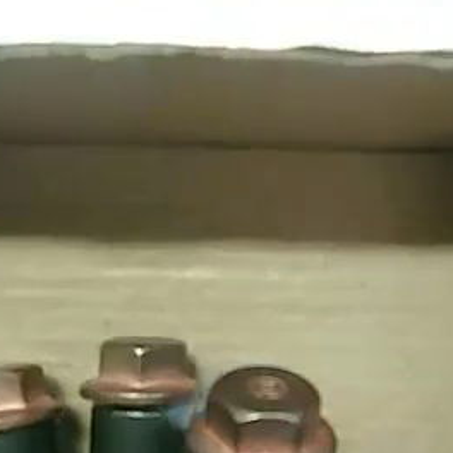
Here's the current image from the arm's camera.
The copper bolt located at 143,369 — how wide is it in reality? Use a full sentence. The span of the copper bolt located at 143,369 from edge to edge is 1.5 centimeters.
I'd like the distance from the camera to the copper bolt located at 143,369. Use a full sentence. The picture puts the copper bolt located at 143,369 at a depth of 12.8 centimeters.
